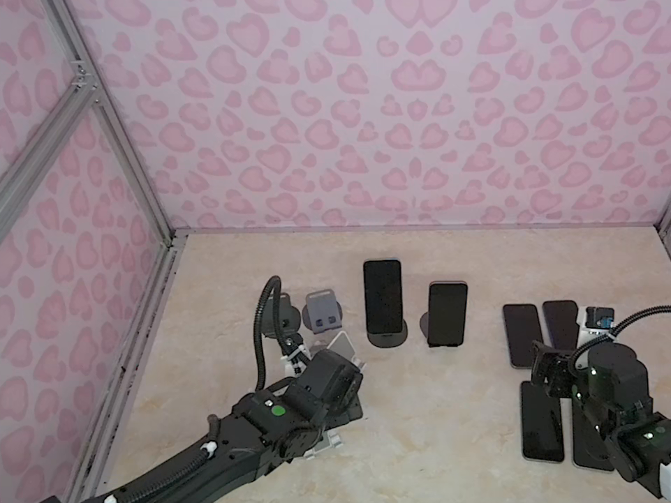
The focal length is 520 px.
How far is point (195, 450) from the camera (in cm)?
51.8
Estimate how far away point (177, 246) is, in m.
1.227
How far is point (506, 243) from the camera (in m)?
1.207
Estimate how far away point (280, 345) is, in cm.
72.9
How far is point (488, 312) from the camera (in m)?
1.080
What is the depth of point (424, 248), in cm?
120.1
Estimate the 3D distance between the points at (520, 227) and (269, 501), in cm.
80.6
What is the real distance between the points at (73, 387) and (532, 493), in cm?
81.9
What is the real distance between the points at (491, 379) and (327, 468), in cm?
34.4
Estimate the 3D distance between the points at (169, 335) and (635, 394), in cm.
85.0
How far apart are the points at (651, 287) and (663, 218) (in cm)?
21.7
